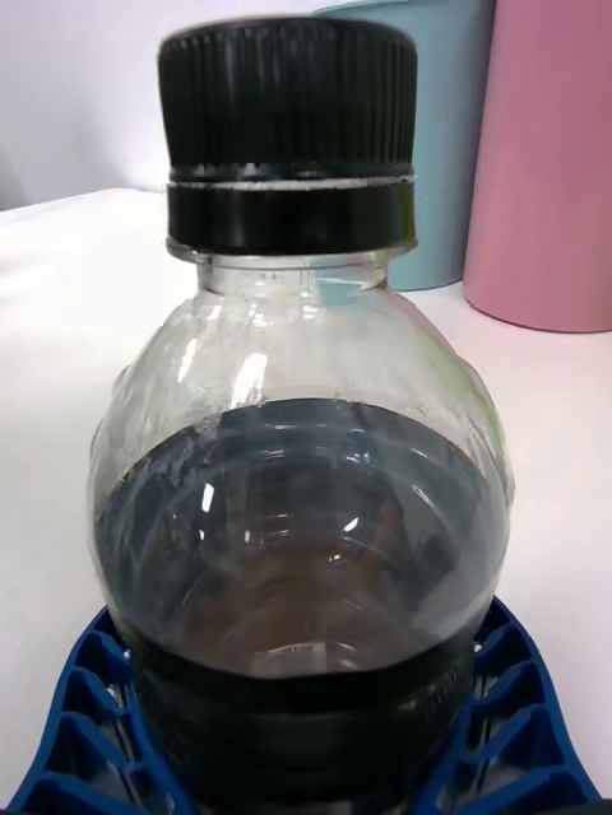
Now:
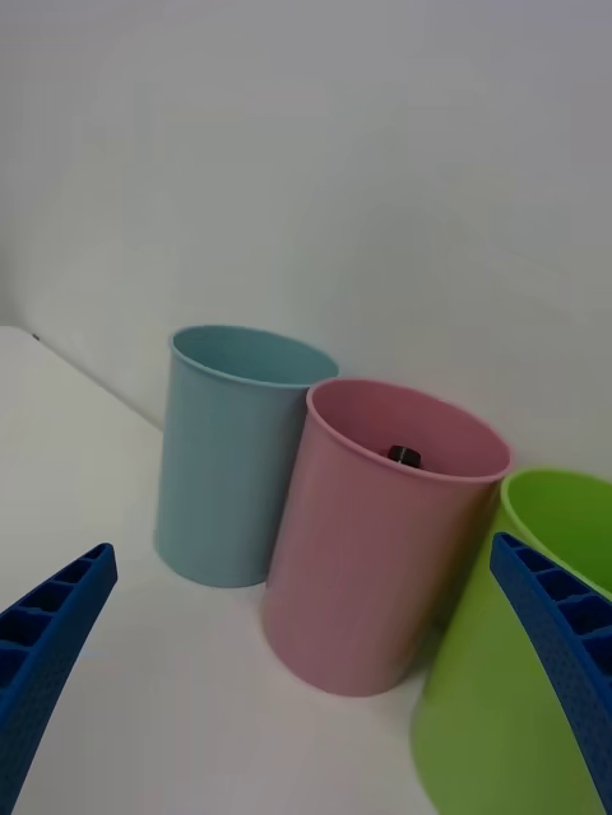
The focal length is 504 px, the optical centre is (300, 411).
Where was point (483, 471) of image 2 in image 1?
out of view
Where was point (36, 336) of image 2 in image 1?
[138, 185]
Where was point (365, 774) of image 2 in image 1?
out of view
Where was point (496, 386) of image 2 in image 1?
out of view
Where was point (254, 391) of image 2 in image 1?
[425, 10]
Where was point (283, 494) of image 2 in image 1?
[465, 157]
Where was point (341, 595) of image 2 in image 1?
[569, 199]
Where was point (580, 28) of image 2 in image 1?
out of view
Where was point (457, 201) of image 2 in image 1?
out of view
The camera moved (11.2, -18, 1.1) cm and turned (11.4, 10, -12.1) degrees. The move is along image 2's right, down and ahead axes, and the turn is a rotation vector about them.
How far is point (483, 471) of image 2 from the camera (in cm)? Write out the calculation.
Same point in image 1: out of view, so can't triangulate
Depth by eye ~ 40.5 cm
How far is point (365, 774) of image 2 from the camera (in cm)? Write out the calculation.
Same point in image 1: out of view, so can't triangulate
Depth by eye ~ 36.3 cm
